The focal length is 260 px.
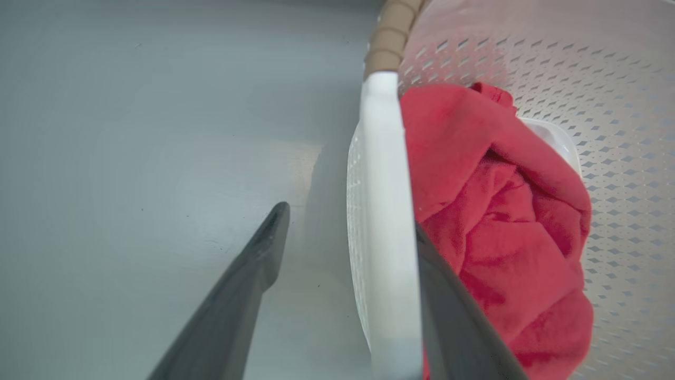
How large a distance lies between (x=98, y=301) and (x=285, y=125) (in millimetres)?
194

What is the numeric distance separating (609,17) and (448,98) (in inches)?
3.96

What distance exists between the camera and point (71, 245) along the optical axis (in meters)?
0.178

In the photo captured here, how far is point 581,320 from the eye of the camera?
11.6cm

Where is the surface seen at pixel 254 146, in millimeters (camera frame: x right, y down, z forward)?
(-69, -46, 210)

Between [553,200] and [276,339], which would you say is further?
[276,339]

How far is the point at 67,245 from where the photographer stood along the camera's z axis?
0.177 m

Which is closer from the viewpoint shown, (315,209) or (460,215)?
(460,215)

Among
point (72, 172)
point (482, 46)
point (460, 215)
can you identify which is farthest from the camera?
point (72, 172)

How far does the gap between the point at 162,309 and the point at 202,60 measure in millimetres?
197

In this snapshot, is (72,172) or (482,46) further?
(72,172)

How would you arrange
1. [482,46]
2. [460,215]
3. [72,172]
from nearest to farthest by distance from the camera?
[460,215] < [482,46] < [72,172]

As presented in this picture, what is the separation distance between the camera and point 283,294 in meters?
0.209

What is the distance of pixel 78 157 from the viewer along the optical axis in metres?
0.180

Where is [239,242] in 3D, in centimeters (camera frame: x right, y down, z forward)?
(-7.8, 3.2, 20.2)

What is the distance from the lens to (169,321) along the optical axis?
0.191 meters

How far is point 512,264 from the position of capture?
0.105 m

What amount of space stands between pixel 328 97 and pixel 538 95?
0.547 ft

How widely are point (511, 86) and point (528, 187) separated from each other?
0.114 metres

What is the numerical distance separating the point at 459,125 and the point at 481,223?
41mm

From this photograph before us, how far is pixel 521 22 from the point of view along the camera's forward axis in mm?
121

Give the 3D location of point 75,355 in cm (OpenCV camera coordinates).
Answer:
(-19.5, 11.4, 17.6)

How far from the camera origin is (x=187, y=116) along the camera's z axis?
199 millimetres
